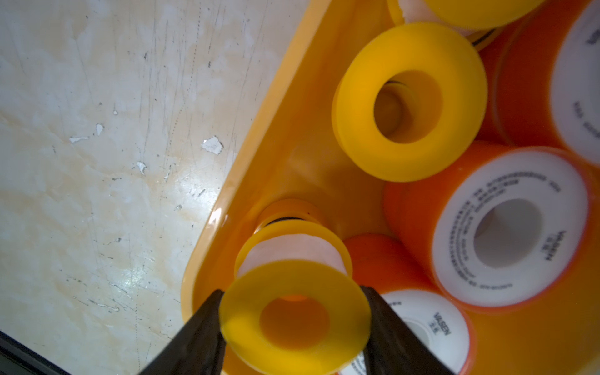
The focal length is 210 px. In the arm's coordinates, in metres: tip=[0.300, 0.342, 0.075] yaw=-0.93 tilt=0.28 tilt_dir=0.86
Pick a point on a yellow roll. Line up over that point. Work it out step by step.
Yellow roll: at (422, 56)
Spot straight below the gripper: (299, 237)
Gap right in the image: about 0.051 m
Gap up in the image: about 0.098 m
Image right, in the arm's axes = (cos(yaw), sin(yaw)) = (cos(-0.93), sin(-0.93)) = (0.598, -0.802)
Image up, in the arm's axes = (-sin(yaw), cos(yaw)) = (0.802, 0.598)
Move = gap right * image right + gap up * image up = 0.051 * (0.598, -0.802) + 0.098 * (0.802, 0.598) = (0.109, 0.018) m
Goal = tip + move = (0.300, 0.342) + (0.109, 0.018) = (0.409, 0.360) m
Length of the move = sqrt(0.109^2 + 0.018^2) = 0.110 m
Lined up already (within 0.02 m)? 0.110 >= 0.02, so no
